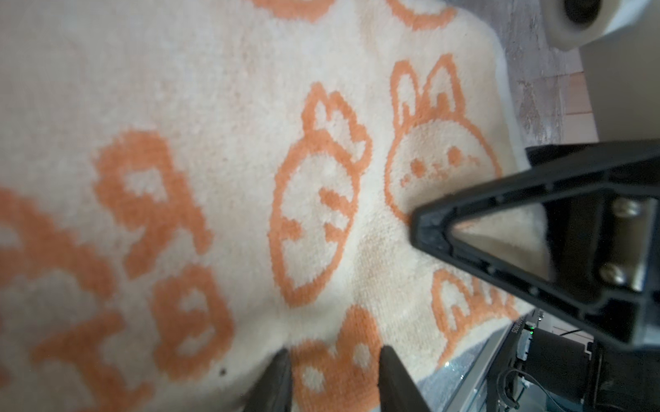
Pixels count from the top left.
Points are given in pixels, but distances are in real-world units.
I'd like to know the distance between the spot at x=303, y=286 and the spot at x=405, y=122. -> 7.1 cm
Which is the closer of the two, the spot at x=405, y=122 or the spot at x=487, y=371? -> The spot at x=405, y=122
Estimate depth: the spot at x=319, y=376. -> 9.6 cm
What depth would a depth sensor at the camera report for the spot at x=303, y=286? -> 9.2 cm
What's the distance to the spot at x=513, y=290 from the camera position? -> 10.6 cm
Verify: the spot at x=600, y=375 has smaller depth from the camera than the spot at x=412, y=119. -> No
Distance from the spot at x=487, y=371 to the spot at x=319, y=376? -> 27.4 cm
